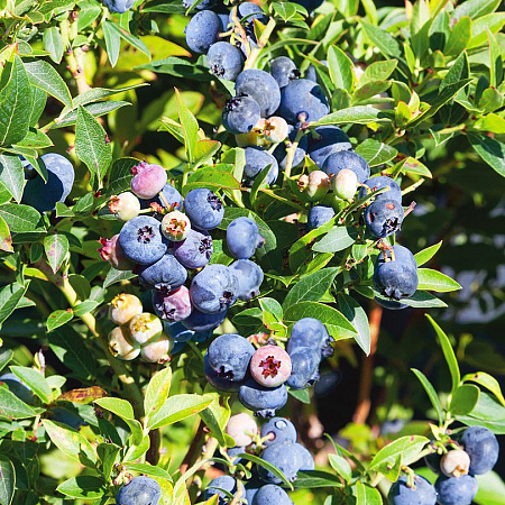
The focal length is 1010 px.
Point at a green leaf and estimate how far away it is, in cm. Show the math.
Position in the image: (92, 144)
Endpoints: (81, 106), (101, 183)
Size in pixels = sqrt((101 - 81)^2 + (183 - 106)^2) = 80 px
Physical size ≈ 2.6 cm
Distance = focal length * physical size / size in pixels = 1010 * 2.6 / 80 = 32.8 cm
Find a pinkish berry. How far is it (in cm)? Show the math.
Position in the image: (271, 366)
Endpoints: (269, 386), (271, 346)
Size in pixels = sqrt((271 - 269)^2 + (386 - 346)^2) = 40 px
Physical size ≈ 1.2 cm
Distance = focal length * physical size / size in pixels = 1010 * 1.2 / 40 = 30.3 cm
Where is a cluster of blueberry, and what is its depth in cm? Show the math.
Position in the image: (174, 265)
Endpoints: (163, 168), (163, 361)
Size in pixels = 361 - 168 = 193 px
Physical size ≈ 5.9 cm
Distance = focal length * physical size / size in pixels = 1010 * 5.9 / 193 = 30.9 cm
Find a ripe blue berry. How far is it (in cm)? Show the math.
Position in the image: (143, 240)
Endpoints: (131, 219), (154, 262)
Size in pixels = sqrt((154 - 131)^2 + (262 - 219)^2) = 49 px
Physical size ≈ 1.4 cm
Distance = focal length * physical size / size in pixels = 1010 * 1.4 / 49 = 28.9 cm
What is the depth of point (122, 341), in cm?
34.2
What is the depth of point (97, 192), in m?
0.328
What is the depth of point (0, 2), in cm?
34.7
